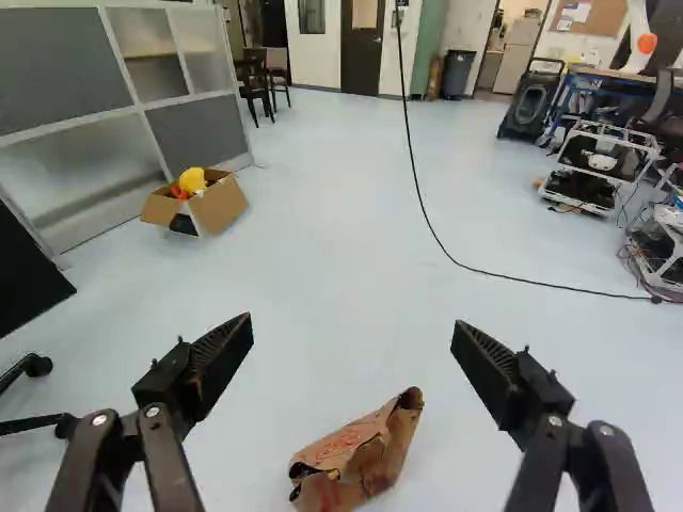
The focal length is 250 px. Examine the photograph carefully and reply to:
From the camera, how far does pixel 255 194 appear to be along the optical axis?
2.198 m

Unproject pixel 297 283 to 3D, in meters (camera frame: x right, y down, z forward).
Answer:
(-0.291, 0.095, 1.403)

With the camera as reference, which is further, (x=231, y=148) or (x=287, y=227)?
(x=231, y=148)

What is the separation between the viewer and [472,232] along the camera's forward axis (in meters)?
1.809

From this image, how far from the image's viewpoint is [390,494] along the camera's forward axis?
741mm

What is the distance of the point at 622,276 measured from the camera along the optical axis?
4.873 ft

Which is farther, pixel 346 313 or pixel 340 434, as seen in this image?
pixel 346 313

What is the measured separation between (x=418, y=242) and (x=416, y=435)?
1.137 meters

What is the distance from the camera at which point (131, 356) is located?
1.066m

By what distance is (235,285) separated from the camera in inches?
54.64

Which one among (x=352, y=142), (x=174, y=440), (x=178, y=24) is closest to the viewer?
(x=174, y=440)

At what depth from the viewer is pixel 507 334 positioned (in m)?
1.168

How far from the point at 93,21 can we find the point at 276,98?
5.456 m

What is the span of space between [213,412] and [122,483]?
1003mm

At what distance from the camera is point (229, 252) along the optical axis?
1600mm

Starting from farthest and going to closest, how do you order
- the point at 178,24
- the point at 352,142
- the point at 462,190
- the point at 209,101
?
the point at 352,142 > the point at 462,190 > the point at 209,101 > the point at 178,24

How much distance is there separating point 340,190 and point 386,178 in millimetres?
517

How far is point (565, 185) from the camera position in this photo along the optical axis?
2.095 metres

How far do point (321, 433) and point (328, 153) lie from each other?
9.514 feet

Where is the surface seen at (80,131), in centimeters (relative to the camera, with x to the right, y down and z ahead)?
(-152.0, -75.6, 140.0)

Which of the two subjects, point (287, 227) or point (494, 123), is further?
point (494, 123)

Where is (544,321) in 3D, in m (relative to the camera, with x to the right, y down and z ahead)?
(0.942, 0.271, 1.223)

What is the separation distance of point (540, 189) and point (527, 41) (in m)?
5.762
